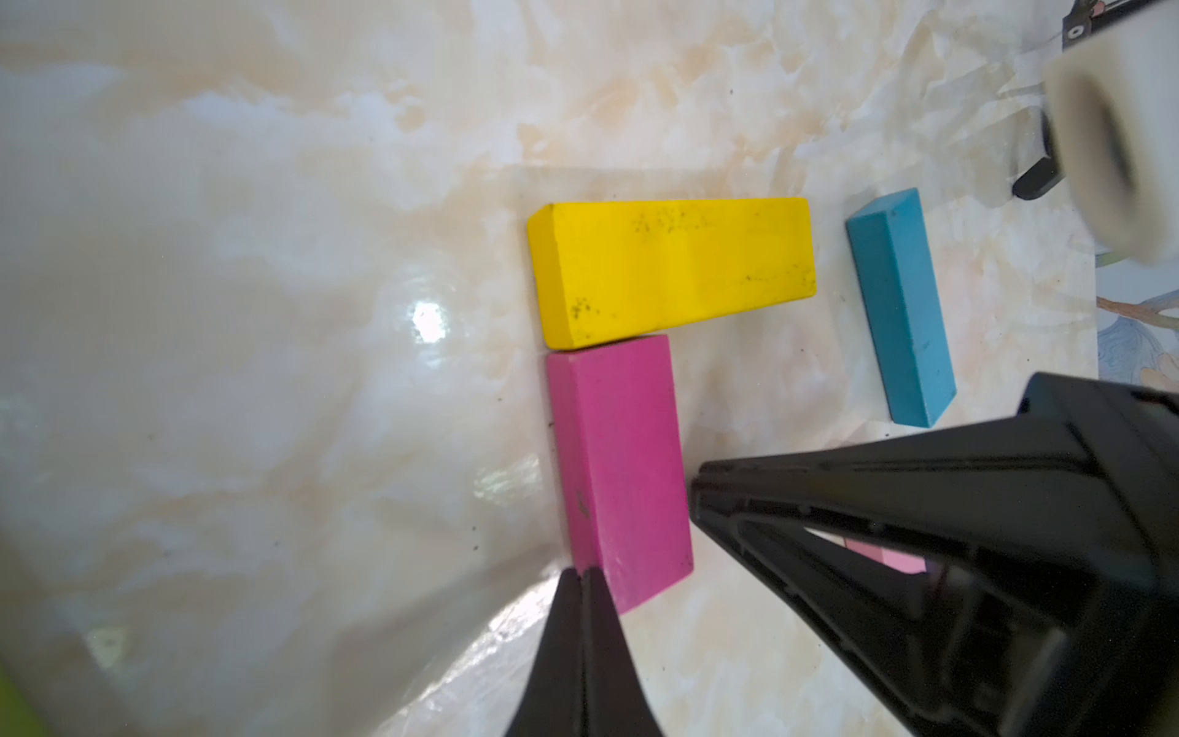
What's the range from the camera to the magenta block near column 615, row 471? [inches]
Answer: 3.7in
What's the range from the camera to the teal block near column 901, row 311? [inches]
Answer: 6.4in
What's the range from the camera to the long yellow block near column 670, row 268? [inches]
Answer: 4.0in
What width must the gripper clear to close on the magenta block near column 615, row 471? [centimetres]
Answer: 3.1cm
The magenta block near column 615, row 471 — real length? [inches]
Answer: 2.3in
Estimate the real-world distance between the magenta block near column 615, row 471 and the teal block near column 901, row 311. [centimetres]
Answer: 14.1cm
